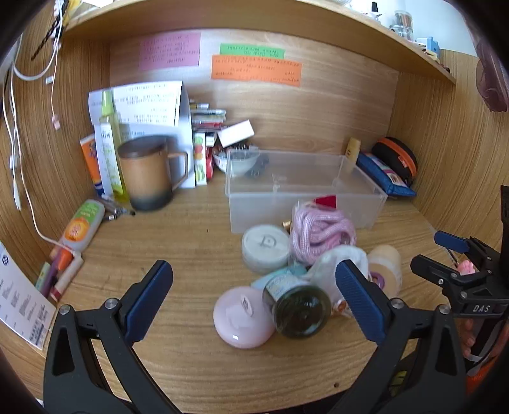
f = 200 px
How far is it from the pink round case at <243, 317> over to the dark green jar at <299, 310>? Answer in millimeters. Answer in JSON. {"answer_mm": 64}
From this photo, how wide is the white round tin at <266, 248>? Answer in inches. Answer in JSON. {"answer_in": 2.3}
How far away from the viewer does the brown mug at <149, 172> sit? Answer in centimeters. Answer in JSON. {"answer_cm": 27.2}
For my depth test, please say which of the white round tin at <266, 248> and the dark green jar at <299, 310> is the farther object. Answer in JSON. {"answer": "white round tin"}
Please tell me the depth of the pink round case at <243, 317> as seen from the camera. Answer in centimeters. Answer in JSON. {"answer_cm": 15.1}
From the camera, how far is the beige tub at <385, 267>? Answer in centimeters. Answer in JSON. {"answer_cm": 17.1}
